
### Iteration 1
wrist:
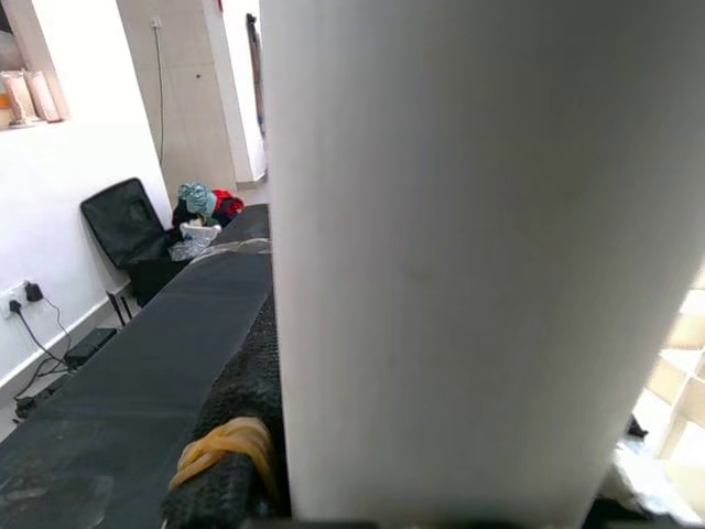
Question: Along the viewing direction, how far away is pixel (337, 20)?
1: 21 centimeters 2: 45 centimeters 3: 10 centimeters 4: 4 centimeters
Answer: 4


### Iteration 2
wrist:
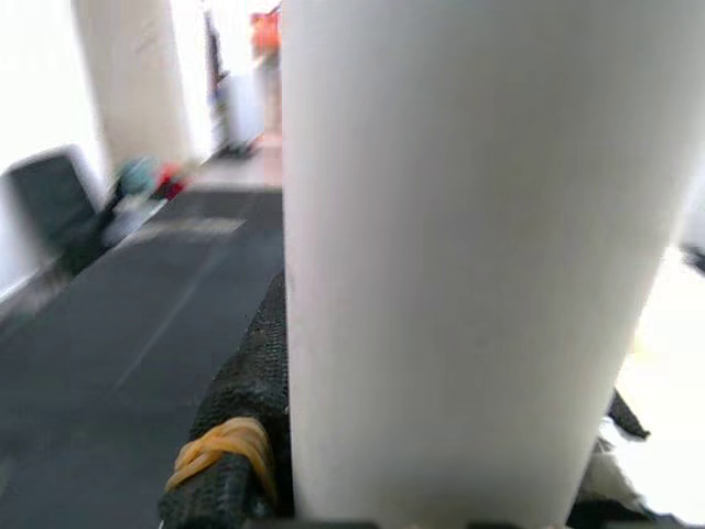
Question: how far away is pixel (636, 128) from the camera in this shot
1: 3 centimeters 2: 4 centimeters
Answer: 2

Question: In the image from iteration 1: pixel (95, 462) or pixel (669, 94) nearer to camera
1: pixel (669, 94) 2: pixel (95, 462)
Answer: 1

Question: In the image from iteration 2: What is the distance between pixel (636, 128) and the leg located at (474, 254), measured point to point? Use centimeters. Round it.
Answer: 2 centimeters

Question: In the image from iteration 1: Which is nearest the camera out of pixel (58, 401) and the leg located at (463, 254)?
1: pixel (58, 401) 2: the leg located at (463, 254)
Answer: 2

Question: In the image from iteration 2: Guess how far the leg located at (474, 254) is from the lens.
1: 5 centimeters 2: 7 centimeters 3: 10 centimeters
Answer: 1

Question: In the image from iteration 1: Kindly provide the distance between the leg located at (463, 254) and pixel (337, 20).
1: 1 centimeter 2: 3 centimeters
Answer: 2

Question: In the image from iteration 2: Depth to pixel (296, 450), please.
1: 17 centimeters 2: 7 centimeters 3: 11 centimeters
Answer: 2

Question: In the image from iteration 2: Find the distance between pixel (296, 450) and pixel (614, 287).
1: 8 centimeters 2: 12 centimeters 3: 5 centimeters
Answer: 3

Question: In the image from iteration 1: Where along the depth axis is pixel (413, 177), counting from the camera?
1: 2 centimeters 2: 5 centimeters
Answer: 2

